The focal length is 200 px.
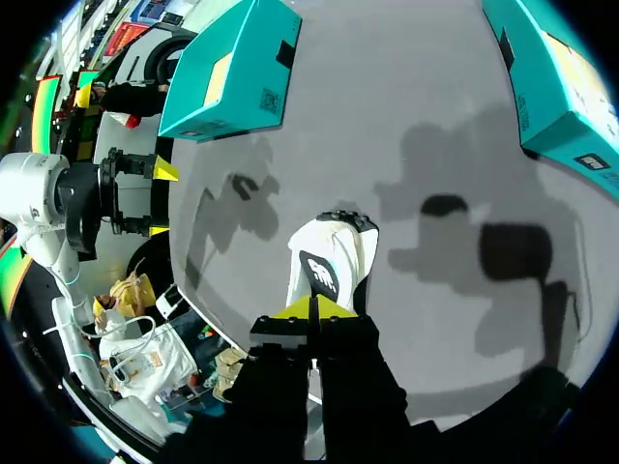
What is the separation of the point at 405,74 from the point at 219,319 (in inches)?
30.62

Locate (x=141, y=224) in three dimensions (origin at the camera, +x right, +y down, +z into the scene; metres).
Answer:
(-0.258, 0.003, 0.227)

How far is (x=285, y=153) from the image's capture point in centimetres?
35.1

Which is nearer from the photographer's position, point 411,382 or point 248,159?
point 411,382

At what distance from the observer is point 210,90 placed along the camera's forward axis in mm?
482

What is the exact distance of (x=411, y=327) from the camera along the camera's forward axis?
259 millimetres

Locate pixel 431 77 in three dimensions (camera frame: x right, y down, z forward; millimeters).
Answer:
(168, -207, 202)

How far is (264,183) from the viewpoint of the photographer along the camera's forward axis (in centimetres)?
38.5

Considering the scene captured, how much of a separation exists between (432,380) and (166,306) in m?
1.936

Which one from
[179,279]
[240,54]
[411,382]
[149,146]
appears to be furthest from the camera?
[149,146]

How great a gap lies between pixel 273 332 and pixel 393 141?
0.878ft

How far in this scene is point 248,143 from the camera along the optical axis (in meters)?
0.403

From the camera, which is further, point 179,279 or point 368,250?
point 179,279

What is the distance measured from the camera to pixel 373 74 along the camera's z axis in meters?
0.247

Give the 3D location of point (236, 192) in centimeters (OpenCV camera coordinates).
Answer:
(-17.5, -6.8, 43.7)

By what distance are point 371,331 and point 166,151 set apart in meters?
2.694

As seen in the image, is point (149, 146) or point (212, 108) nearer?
point (212, 108)

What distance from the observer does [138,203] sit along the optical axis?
1.720m

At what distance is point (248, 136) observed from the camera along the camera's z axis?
15.83 inches

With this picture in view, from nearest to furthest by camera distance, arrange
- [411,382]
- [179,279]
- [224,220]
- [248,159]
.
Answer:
[411,382] < [248,159] < [224,220] < [179,279]

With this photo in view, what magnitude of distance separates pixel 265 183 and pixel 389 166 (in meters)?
0.232

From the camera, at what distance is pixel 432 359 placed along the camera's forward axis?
239 millimetres

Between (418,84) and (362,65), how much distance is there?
0.099 metres
